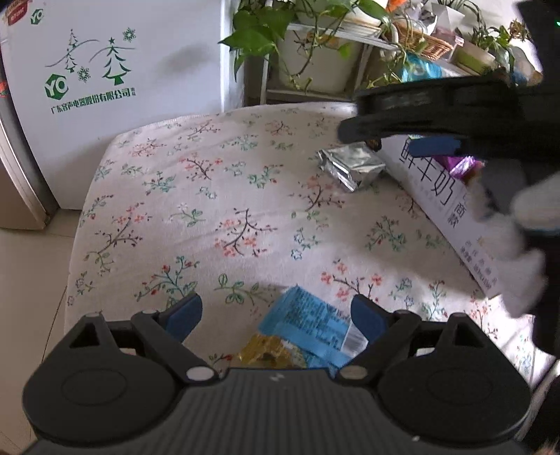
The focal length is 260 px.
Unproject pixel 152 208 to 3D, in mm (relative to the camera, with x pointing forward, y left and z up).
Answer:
(240, 124, 28)

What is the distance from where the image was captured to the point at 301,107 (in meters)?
0.442

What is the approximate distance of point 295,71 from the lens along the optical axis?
1.944ft

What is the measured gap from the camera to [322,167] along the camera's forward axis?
0.299m

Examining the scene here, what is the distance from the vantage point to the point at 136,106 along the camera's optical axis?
1.219 feet

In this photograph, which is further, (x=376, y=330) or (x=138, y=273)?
(x=138, y=273)

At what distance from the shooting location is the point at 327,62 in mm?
559

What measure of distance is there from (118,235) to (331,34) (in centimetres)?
39.9

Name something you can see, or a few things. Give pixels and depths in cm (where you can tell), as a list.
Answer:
- white fridge (116, 70): 30.9 cm
- blue packet (308, 324): 16.0 cm
- floral worktop (217, 196): 25.6 cm
- yellow packet (266, 354)

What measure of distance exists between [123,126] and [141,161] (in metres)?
0.189

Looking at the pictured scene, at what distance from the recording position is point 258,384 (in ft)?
0.181

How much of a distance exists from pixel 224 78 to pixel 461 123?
0.385 metres

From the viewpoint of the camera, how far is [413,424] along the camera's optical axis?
3.8 cm

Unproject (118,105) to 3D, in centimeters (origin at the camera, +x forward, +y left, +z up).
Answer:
(36.3, 28.4, 23.5)

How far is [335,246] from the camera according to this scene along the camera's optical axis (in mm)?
226

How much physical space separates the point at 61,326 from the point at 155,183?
45.1 centimetres

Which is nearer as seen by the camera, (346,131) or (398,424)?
(398,424)

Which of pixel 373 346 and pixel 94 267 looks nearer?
pixel 373 346
